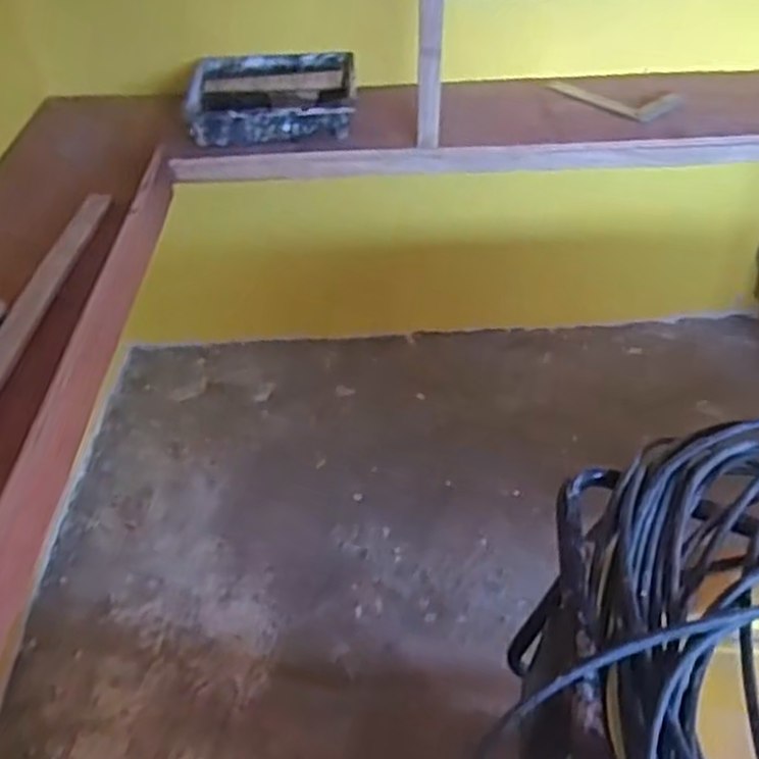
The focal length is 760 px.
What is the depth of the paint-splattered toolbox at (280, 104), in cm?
161.5
